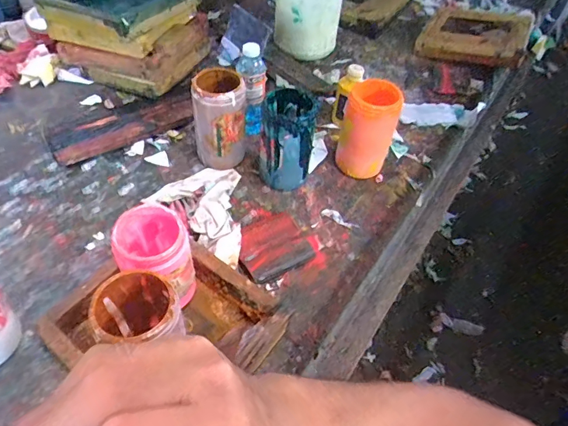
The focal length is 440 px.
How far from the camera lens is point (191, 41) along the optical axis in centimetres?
96.6

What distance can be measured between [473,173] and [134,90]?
6.099 feet

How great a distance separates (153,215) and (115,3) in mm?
674

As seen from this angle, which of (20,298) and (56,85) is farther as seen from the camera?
(56,85)

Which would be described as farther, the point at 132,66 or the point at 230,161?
the point at 132,66

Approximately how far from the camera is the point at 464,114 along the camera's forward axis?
3.430ft

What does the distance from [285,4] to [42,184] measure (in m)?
0.70

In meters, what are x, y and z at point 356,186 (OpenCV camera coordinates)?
(0.142, -0.052, 0.856)

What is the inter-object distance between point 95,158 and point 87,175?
4.8 centimetres

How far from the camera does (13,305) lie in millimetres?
633

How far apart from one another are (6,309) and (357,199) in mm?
587

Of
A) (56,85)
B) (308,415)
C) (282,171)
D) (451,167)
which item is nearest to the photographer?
(308,415)

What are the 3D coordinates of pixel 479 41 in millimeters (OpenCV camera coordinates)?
(544, -478, 1218)

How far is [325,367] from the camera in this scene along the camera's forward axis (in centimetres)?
64.8

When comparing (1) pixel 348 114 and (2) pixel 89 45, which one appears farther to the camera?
(2) pixel 89 45

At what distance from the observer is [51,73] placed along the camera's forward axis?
39.73 inches

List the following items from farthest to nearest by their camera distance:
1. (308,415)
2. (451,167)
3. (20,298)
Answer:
1. (451,167)
2. (20,298)
3. (308,415)

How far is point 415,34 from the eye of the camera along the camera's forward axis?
127.4 cm

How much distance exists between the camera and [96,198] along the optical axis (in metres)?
0.79

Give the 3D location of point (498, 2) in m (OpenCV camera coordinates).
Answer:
(0.715, -0.701, 1.459)

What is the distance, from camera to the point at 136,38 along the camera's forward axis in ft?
2.99

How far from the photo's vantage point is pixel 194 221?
708 mm

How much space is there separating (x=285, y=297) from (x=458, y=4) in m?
1.29
